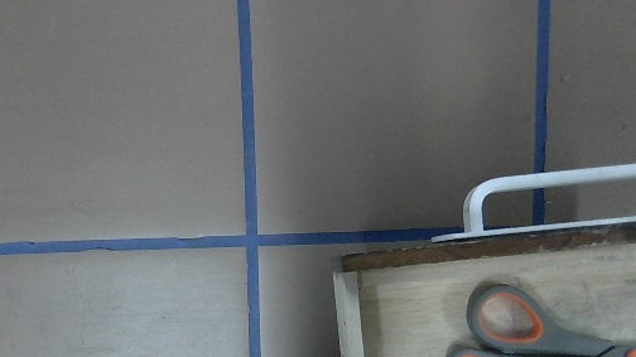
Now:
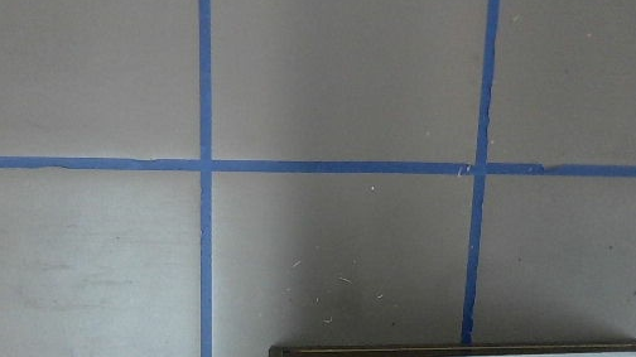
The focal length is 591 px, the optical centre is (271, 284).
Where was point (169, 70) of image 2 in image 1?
[212, 148]
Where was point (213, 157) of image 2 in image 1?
[260, 232]
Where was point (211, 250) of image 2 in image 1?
[259, 327]
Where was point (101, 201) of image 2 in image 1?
[146, 281]
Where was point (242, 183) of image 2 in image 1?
[290, 257]
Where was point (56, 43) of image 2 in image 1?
[98, 127]
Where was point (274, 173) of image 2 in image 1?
[322, 245]
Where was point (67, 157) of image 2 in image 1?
[111, 238]
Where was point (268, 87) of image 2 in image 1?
[312, 160]
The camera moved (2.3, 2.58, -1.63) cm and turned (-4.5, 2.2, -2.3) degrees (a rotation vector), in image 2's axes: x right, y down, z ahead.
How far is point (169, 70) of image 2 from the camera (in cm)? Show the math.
In image 1: (212, 148)
Lens distortion: small
With the camera's turn undone = (212, 148) rotated by (4.5, -2.2, 2.3) degrees = (194, 95)
Parallax in x = 194 - 169 = 25 px
Pixels from centre = 194 - 271 = -77 px
Depth = (focal length × move right - pixels from centre × move ahead) / parallax = (591 × 2.3 - (-77) × (-1.63)) / 25 = (1359.3 - 125.51) / 25 = 1233.79 / 25 = 49.4 cm
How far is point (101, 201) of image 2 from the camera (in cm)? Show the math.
In image 1: (146, 281)
Lens distortion: small
With the camera's turn undone = (146, 281) rotated by (4.5, -2.2, 2.3) degrees = (123, 229)
Parallax in y = 229 - 201 = 28 px
Pixels from centre = 229 - 284 = -55 px
Depth = (focal length × move down - pixels from centre × move ahead) / parallax = (591 × 2.58 - (-55) × (-1.63)) / 28 = (1524.78 - 89.65) / 28 = 1435.13 / 28 = 51.3 cm
